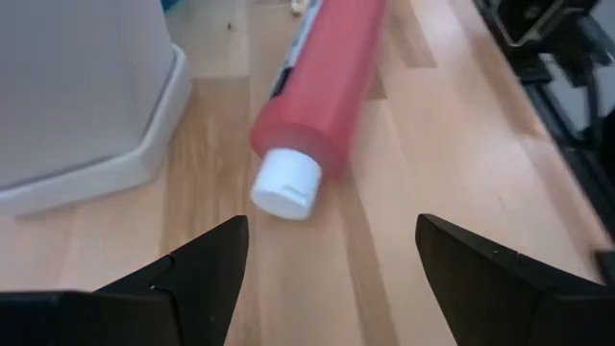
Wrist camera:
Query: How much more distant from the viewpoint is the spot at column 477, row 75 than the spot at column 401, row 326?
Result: Roughly 3.0 inches farther from the camera.
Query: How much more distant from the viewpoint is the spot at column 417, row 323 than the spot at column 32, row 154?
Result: Roughly 0.8 inches farther from the camera.
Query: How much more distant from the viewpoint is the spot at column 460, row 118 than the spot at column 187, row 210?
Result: Roughly 1.6 inches farther from the camera.
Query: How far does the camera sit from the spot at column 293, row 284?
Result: Looks like 5.7 inches.
